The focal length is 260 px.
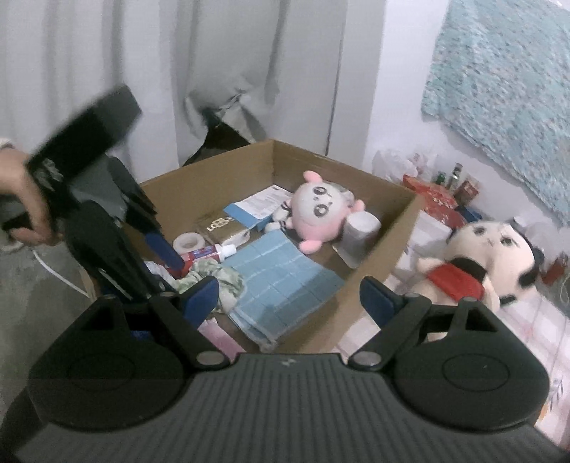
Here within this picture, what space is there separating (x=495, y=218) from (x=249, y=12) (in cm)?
184.0

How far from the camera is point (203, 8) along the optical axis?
915mm

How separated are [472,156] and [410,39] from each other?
0.789 meters

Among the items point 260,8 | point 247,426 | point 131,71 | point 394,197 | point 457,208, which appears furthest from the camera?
point 457,208

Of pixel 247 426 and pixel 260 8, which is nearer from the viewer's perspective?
pixel 247 426

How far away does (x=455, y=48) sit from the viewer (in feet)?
3.677

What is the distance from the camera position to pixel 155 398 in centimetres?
3.9

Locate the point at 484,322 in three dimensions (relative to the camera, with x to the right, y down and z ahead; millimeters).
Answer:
(65, 36, 67)

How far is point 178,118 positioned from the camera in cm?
105.8

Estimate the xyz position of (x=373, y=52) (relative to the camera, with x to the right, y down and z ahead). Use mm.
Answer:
(410, -829, 1104)

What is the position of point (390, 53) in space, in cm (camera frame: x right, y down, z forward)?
(50.6, -84.2, 110.8)

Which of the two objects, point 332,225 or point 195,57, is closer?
point 332,225

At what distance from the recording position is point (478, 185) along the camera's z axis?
1330mm

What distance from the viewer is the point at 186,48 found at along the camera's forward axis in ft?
3.297

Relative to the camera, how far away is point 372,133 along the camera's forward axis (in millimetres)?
1324

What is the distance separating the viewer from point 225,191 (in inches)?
17.25

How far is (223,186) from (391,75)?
121.1 cm

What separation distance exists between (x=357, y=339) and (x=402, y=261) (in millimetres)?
165

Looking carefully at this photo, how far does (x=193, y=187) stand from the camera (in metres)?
0.391

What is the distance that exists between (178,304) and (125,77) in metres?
1.107

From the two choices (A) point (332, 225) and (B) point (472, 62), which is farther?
(B) point (472, 62)

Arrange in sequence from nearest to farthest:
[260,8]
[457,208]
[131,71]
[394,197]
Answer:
1. [394,197]
2. [131,71]
3. [260,8]
4. [457,208]

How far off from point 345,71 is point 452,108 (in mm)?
704
